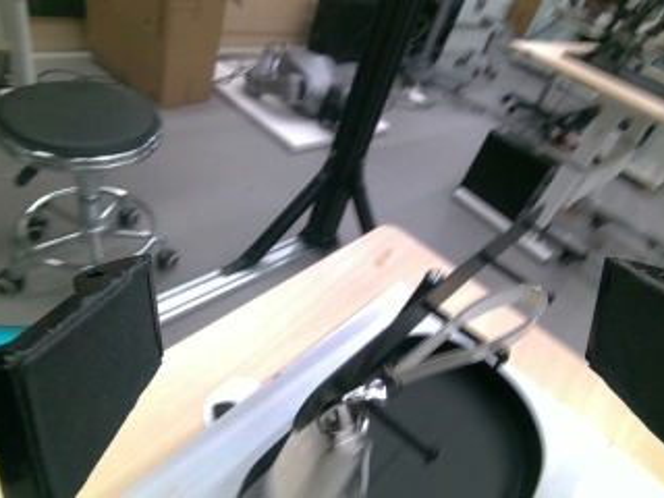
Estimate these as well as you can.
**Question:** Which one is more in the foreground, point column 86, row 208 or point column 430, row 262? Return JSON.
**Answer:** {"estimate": "point column 430, row 262"}

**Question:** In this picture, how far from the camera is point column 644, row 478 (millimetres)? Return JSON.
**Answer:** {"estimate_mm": 405}

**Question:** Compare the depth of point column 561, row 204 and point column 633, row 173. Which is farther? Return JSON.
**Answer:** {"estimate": "point column 633, row 173"}

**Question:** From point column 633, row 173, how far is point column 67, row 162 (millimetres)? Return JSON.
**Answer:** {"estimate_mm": 3393}

